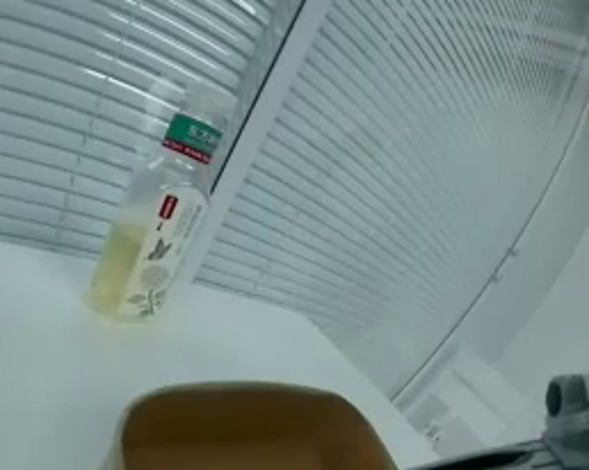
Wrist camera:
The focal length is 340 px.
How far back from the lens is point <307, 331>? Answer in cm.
Approximately 55.0 centimetres.
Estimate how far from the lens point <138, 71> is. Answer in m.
Approximately 0.339 metres.
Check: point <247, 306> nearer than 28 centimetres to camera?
No.
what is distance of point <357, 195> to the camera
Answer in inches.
Approximately 24.6 inches.
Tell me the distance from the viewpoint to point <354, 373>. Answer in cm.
Approximately 50.9 centimetres.
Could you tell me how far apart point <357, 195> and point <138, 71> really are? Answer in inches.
Approximately 15.3 inches.
